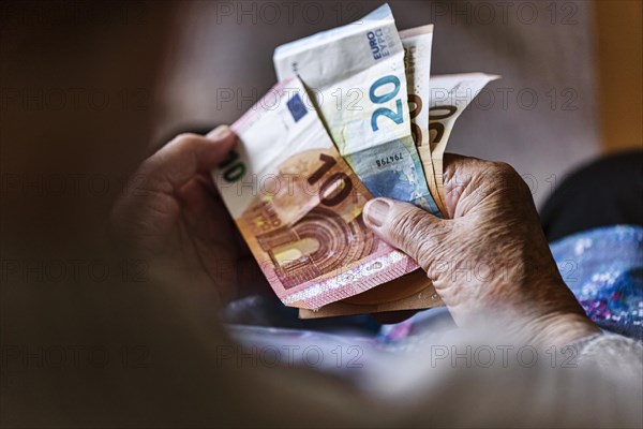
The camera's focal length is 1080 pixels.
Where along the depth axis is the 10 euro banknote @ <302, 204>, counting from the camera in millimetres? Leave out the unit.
586
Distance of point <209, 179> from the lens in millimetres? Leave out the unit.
655
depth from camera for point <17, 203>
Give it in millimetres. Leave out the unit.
435
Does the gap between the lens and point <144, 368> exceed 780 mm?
No.
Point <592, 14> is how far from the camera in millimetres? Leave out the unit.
604
